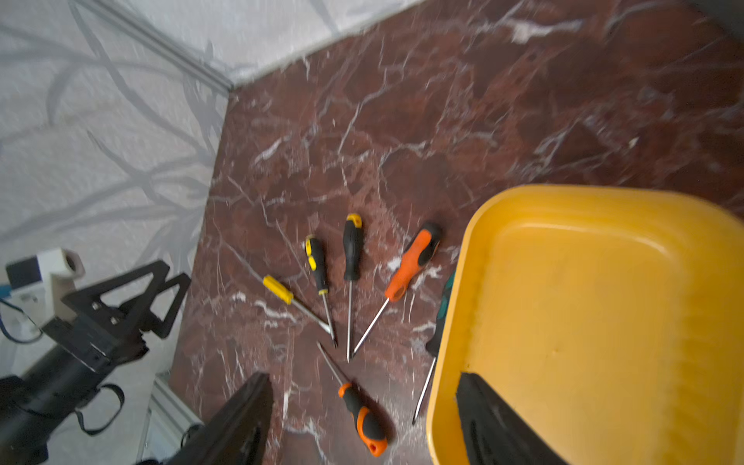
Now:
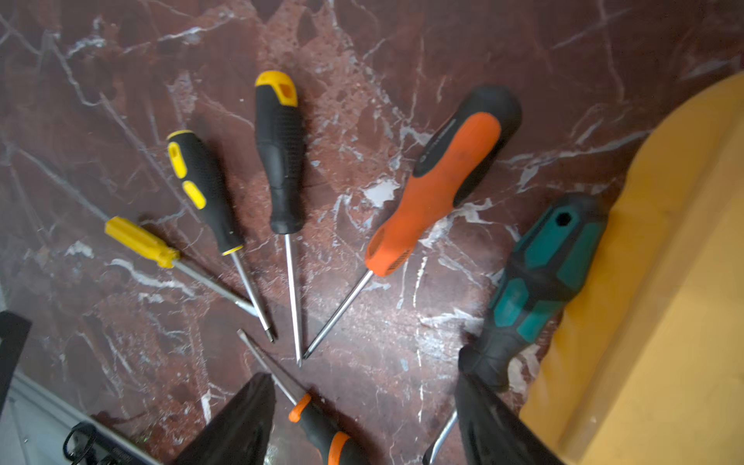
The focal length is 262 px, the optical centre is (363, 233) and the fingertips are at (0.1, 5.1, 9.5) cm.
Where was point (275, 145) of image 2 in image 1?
[351, 243]
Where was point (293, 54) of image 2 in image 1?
[362, 207]
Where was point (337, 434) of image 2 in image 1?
[362, 408]
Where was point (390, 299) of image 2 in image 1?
[398, 318]
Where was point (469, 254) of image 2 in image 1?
[433, 292]
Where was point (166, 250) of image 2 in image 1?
[289, 294]
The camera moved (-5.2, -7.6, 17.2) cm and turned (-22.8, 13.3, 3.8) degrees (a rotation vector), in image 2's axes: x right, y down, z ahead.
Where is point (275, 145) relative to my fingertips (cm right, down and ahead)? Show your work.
In image 1: (351, 243)
Lens distortion: small, but non-square pixels can throw off triangulation
Depth by eye: about 14.8 cm
Right of the camera: about -5.0 cm
Down from the camera: about -4.6 cm
Offset = (right, down, depth) - fingertips = (-5.0, -4.6, 14.8) - (0.1, 5.1, 9.5) = (-5.1, -9.7, 5.3) cm
If I closed now, would that point be between the fingertips? no
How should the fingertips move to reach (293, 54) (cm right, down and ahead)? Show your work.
In image 1: (362, 207)
Lens distortion: small, but non-square pixels can throw off triangulation
Depth by eye: about 15.9 cm
Right of the camera: about -4.3 cm
Down from the camera: about -10.2 cm
Offset = (right, down, depth) - fingertips = (-4.3, -10.2, 15.9) - (0.1, 5.1, 9.5) = (-4.4, -15.3, 6.4) cm
If I closed now, would that point be between the fingertips? no
